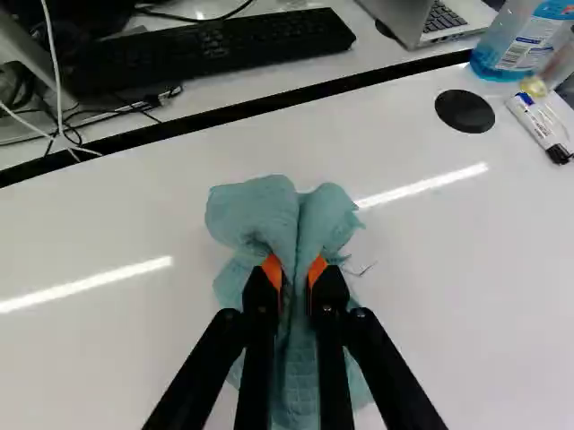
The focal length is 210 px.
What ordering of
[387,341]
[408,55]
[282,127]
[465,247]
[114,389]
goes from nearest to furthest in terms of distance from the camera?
[387,341]
[114,389]
[465,247]
[282,127]
[408,55]

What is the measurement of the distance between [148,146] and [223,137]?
10.6 centimetres

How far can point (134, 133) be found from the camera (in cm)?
30.9

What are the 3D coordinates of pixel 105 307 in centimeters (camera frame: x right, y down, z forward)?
(-19.7, 8.8, 22.0)

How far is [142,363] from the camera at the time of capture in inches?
7.90

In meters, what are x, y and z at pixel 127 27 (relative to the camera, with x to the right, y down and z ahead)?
(-0.324, -0.382, 0.401)

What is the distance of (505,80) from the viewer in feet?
1.123

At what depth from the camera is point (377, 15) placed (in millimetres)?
387

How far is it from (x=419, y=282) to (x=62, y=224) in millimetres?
426

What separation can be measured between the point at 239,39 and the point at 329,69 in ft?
0.490

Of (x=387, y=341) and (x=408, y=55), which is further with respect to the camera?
(x=408, y=55)

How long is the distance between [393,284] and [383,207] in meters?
0.093

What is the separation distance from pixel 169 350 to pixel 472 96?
20.97 inches

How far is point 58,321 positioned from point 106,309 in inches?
2.01

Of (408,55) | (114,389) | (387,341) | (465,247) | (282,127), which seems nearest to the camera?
(387,341)

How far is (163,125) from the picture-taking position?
0.313 m

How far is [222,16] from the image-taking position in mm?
398

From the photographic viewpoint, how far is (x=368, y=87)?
34.5cm

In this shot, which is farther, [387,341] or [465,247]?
[465,247]

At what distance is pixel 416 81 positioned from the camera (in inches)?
13.71

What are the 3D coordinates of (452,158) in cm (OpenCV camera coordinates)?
(21.8, -9.0, 29.3)

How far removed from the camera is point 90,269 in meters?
0.236

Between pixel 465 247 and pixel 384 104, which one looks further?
pixel 384 104
